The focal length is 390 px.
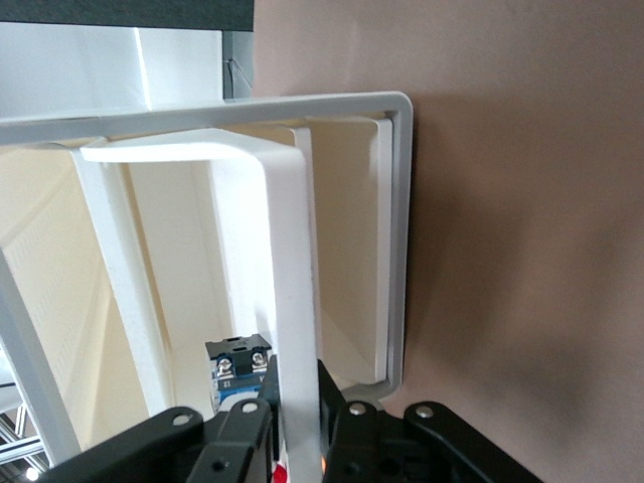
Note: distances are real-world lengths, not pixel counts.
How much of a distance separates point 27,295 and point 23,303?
1.2cm

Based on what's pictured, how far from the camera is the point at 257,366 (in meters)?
0.201

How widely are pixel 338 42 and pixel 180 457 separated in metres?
0.394

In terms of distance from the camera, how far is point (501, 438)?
27.2 cm

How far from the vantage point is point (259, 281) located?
0.217 m

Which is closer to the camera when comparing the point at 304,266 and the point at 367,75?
the point at 304,266

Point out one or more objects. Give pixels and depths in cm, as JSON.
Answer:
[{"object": "white handle", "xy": [293, 303], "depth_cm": 12.0}]

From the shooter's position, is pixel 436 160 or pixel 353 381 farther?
pixel 353 381

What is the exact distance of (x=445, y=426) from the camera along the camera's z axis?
10.7 centimetres

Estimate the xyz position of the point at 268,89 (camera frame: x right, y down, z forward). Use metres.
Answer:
(-0.092, -0.254, 0.629)

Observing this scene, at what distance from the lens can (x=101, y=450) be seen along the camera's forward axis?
9.8 cm

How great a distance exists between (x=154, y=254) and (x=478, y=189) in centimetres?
25.8

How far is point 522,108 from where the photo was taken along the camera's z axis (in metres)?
0.214

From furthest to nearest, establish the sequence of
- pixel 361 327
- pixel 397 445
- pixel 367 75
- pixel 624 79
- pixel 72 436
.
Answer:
pixel 361 327, pixel 367 75, pixel 72 436, pixel 624 79, pixel 397 445

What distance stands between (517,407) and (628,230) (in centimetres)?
13.8

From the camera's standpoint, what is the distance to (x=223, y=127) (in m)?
0.242

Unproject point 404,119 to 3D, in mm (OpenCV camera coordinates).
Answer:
(59, -95, 291)

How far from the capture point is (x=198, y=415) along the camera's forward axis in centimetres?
11.5
